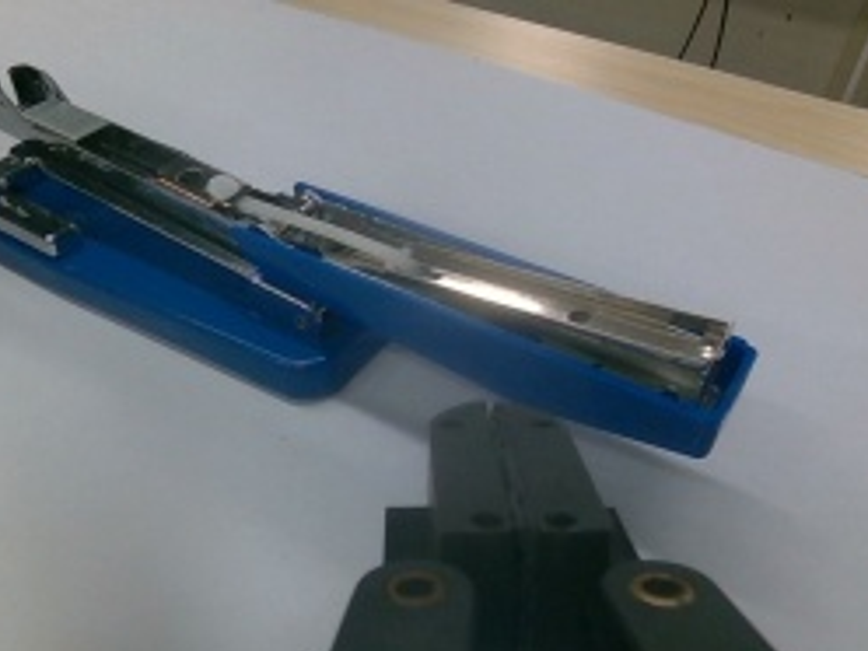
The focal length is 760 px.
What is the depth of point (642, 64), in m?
0.36
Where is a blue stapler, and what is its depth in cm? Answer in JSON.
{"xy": [278, 281], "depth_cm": 17.8}
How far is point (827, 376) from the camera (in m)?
0.19
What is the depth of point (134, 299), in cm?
19.2
